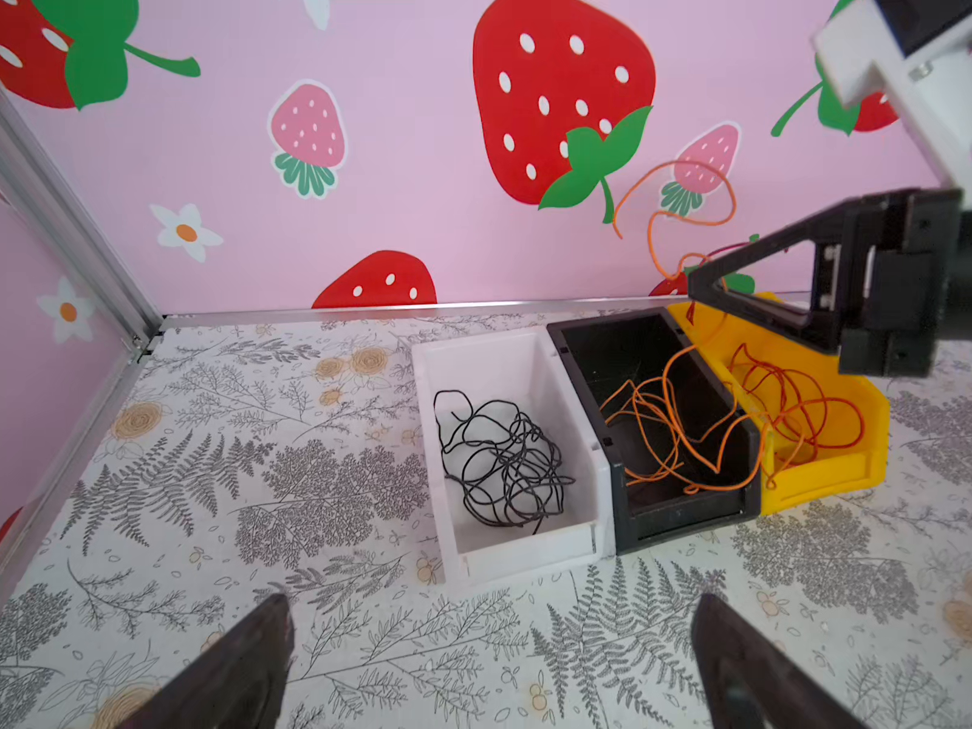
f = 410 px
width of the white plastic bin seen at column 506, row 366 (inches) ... 5
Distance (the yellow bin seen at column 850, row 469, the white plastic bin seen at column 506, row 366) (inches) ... 12
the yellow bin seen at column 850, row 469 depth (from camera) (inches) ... 13
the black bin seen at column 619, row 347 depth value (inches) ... 16
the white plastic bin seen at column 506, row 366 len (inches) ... 7
